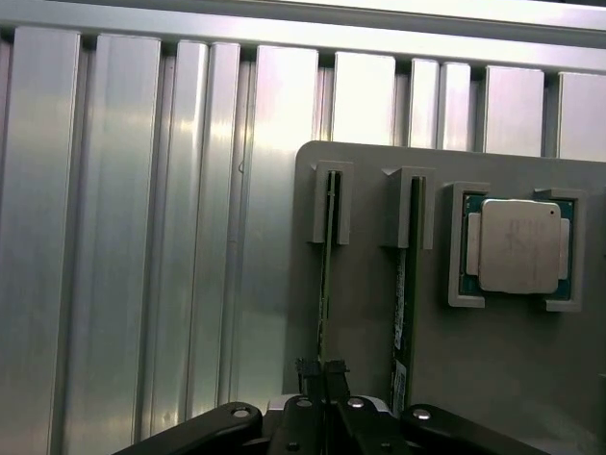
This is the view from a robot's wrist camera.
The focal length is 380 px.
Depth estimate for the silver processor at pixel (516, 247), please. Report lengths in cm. roughly 17 centimeters
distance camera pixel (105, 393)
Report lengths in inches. roughly 7 inches
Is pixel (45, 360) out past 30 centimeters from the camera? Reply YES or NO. NO
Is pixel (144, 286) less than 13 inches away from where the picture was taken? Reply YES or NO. YES
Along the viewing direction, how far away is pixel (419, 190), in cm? roughly 16 centimeters
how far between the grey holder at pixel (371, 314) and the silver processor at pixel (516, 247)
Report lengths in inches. roughly 3 inches
